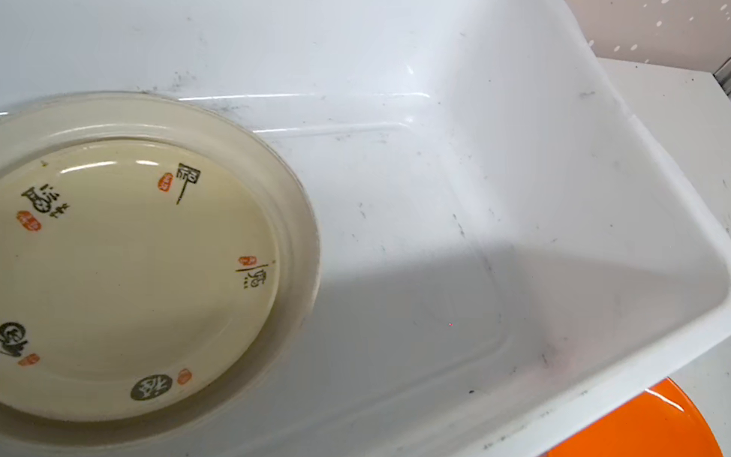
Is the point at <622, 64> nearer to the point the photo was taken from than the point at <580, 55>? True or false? False
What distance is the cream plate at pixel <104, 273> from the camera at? 30.3 cm
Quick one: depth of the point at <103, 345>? 28.6 cm
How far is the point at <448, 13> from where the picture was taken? 38.9 cm
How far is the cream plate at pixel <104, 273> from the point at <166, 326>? 4.3 cm
